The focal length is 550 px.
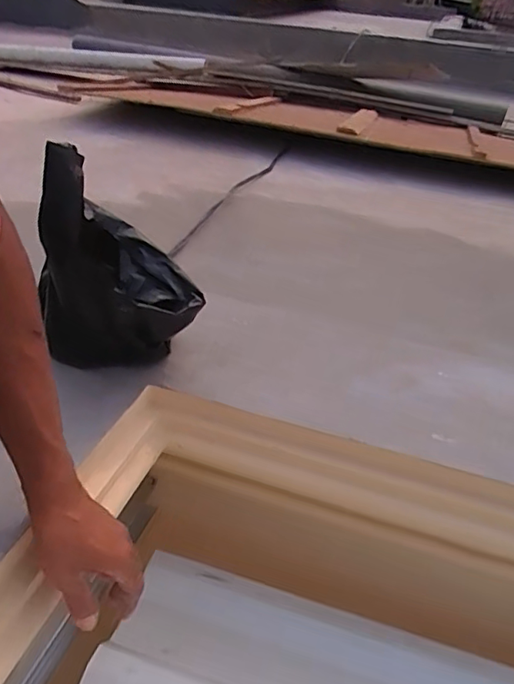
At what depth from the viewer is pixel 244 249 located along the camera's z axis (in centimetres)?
120.1

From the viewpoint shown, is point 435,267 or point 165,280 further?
point 435,267

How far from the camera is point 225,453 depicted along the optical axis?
0.632m

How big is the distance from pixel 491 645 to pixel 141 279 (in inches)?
27.24

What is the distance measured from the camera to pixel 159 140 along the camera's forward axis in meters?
1.844

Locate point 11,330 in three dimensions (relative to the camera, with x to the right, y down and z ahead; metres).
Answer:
(-0.176, -0.009, 0.391)

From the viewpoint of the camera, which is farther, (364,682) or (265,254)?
(265,254)

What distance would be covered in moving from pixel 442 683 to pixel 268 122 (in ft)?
5.155

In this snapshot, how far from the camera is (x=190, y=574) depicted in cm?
75.5

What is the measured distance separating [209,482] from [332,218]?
0.828m

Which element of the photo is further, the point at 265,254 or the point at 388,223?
the point at 388,223

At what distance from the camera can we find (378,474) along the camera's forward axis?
1.918ft

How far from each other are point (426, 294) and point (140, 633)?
79.3 centimetres

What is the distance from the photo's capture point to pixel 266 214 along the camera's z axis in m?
1.370

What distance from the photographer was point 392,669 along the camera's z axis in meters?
0.695

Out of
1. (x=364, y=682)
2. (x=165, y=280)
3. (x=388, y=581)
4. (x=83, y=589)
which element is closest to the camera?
(x=83, y=589)

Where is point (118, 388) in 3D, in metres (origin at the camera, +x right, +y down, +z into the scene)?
(-0.161, 0.054, 0.635)

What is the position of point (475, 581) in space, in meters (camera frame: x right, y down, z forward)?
(0.291, 0.318, 0.725)

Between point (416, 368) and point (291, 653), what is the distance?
40.2cm

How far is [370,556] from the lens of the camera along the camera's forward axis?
77.0cm

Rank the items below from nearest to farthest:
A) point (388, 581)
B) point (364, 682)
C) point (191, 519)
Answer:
1. point (364, 682)
2. point (388, 581)
3. point (191, 519)

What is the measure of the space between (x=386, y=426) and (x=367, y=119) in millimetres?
1718

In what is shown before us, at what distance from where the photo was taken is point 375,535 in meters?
0.729
